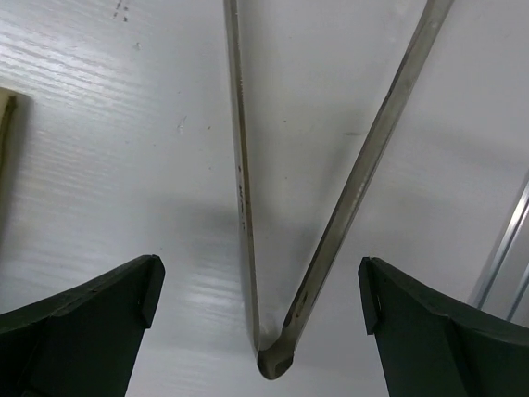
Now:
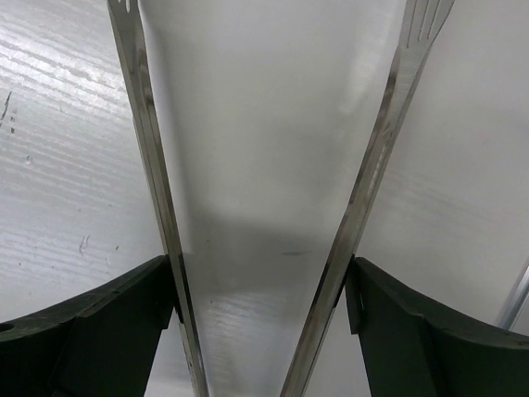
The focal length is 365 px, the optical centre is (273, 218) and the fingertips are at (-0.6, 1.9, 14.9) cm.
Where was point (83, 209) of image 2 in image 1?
[182, 92]
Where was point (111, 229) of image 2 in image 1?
[204, 111]
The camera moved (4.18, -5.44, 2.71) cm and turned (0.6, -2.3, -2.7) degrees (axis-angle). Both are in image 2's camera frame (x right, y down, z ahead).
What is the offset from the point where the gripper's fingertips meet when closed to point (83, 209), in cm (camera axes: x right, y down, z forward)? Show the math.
Match in image 1: (182, 92)
Lens distortion: small
Without the rotation = (182, 92) rotated by (-0.6, 2.3, 2.7) degrees = (204, 94)
Parallax in x = 204 - 83 = 121 px
Pixels from centre = 204 - 273 = -69 px
Depth = (focal length * move right - pixels from centre * move ahead) / parallax = (365 * 4.18 - (-69) * 2.71) / 121 = (1525.7 - (-186.99)) / 121 = 1712.69 / 121 = 14.2 cm
Right of the camera = (x - centre x) * depth / focal length = (83 - 273) * 14.2 / 365 = -7.4 cm
Down from the camera = (y - centre y) * depth / focal length = (209 - 218) * 14.2 / 365 = -0.4 cm
Offset = (right, down, depth) - fingertips = (-7.4, -0.4, 14.2) - (-0.6, 1.9, 14.9) = (-6.8, -2.3, -0.7) cm
Between the fingers? no
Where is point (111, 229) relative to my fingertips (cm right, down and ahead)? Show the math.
Match in image 1: (204, 111)
Lens distortion: small
Without the rotation = (204, 111) rotated by (-0.6, 2.3, 2.7) degrees = (224, 113)
Parallax in y = 113 - 229 = -116 px
Pixels from centre = 113 - 218 = -105 px
Depth = (focal length * move down - pixels from centre * move ahead) / parallax = (365 * (-5.44) - (-105) * 2.71) / (-116) = (-1985.6 - (-284.55)) / (-116) = -1701.05 / (-116) = 14.7 cm
Right of the camera = (x - centre x) * depth / focal length = (111 - 273) * 14.7 / 365 = -6.5 cm
Down from the camera = (y - centre y) * depth / focal length = (229 - 218) * 14.7 / 365 = 0.4 cm
Offset = (right, down, depth) - fingertips = (-6.5, 0.4, 14.7) - (-0.6, 1.9, 14.9) = (-5.9, -1.5, -0.2) cm
Between the fingers? no
